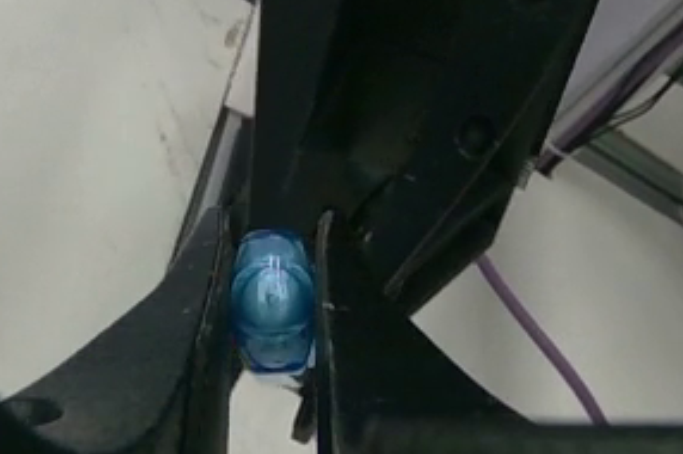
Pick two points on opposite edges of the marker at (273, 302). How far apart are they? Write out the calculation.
Physical size ≈ 2.2 cm
Opposite edges: (273, 230), (273, 381)
Size in the image = 381 - 230 = 151 px
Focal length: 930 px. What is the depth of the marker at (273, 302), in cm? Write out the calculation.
Distance = focal length × physical size / size in the image = 930 × 2.2 / 151 = 13.5 cm
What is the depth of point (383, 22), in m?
0.210
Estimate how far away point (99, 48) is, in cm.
64.5
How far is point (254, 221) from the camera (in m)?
0.212
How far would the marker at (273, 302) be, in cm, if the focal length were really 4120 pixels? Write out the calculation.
Distance = focal length × physical size / size in the image = 4120 × 2.2 / 151 = 60.0 cm
